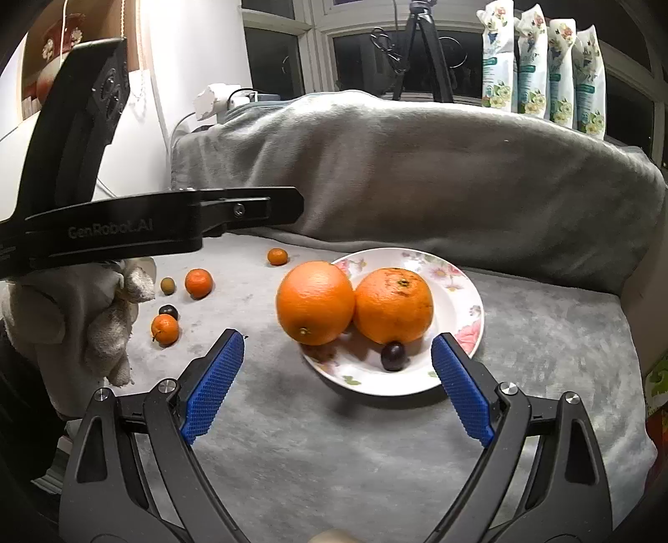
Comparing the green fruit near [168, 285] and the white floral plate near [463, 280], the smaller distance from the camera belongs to the white floral plate.
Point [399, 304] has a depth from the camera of 197 mm.
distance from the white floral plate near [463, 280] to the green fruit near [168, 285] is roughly 390 mm
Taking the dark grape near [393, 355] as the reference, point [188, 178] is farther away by 225 mm.
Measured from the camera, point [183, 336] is 264 mm away.
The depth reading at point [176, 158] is 410 mm.
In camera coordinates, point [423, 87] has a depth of 1063 mm.
